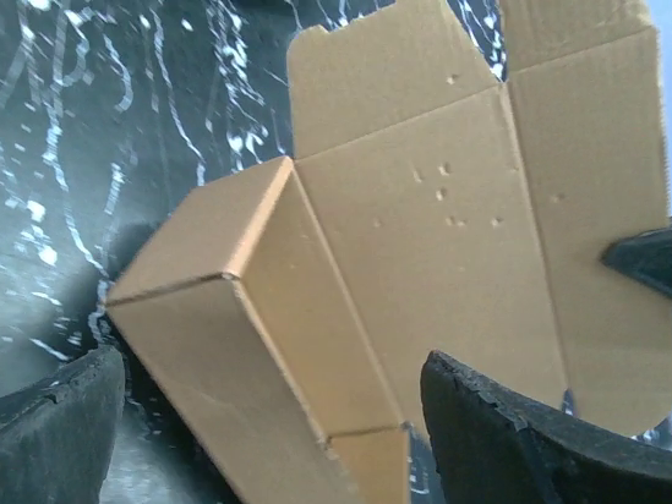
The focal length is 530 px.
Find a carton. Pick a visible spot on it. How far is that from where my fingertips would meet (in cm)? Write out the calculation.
Where the fingertips would meet: at (270, 361), depth ≈ 14.9 cm
Carton: at (362, 256), depth ≈ 25.2 cm
Ahead = object depth - fingertip depth = 25.2 - 14.9 = 10.3 cm
Right of the fingertips ≈ 4.2 cm
Down from the fingertips ≈ -3.8 cm
Straight-line distance = sqrt(ahead^2 + right^2 + down^2) = sqrt(10.3^2 + 4.2^2 + (-3.8)^2) = 11.8 cm
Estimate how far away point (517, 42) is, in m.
0.193
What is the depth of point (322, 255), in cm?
25.5
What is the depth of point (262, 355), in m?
0.179
